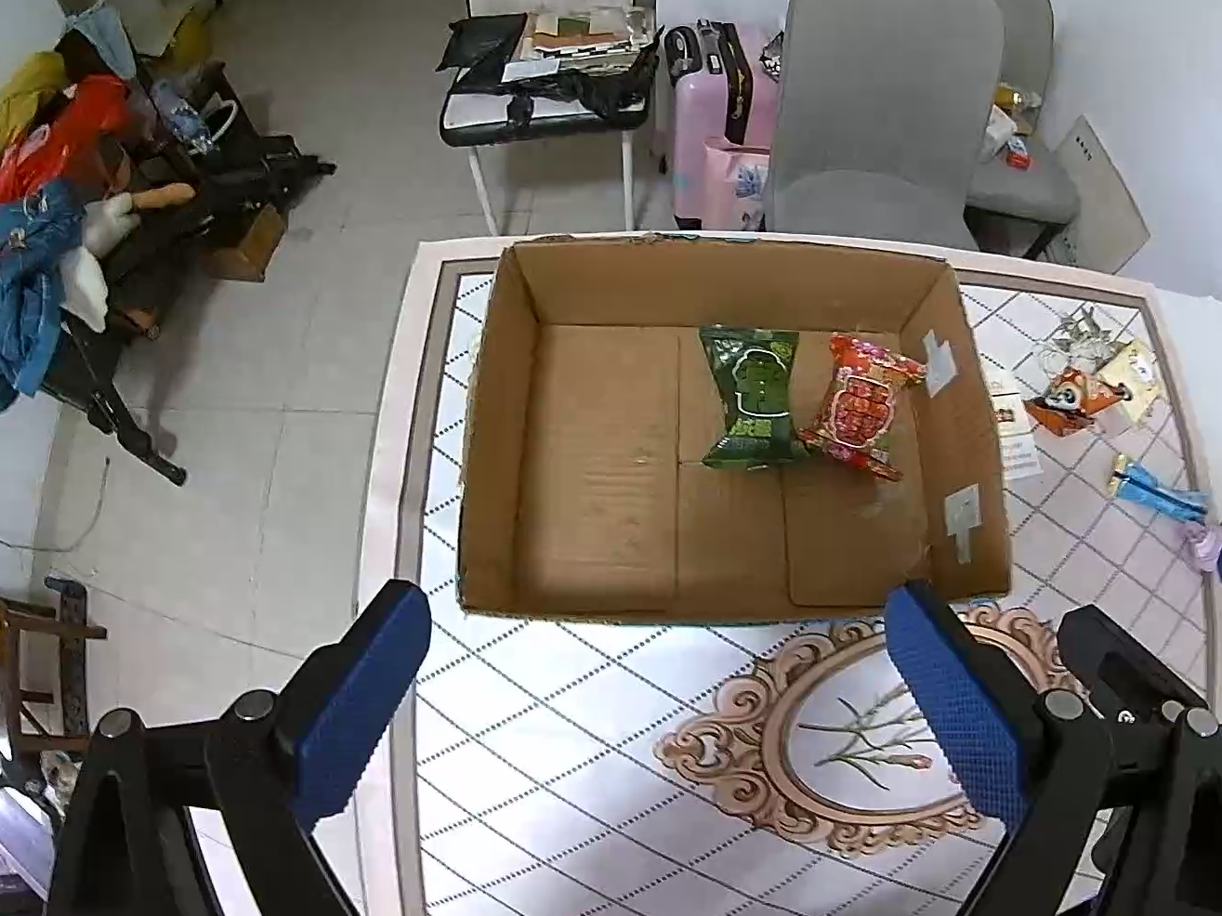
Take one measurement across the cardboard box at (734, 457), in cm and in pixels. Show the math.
Real span ≈ 27.2 cm
Edge pixels: (734, 241), (734, 621)
Span in pixels = 621 - 241 = 380 px
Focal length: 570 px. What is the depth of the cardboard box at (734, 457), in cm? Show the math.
Distance = focal length * real span / span in pixels = 570 * 27.2 / 380 = 40.8 cm
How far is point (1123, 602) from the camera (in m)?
0.387
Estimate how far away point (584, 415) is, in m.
0.445
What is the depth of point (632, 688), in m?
0.380
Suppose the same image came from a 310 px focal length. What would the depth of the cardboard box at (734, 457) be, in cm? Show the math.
Distance = focal length * real span / span in pixels = 310 * 27.2 / 380 = 22.2 cm
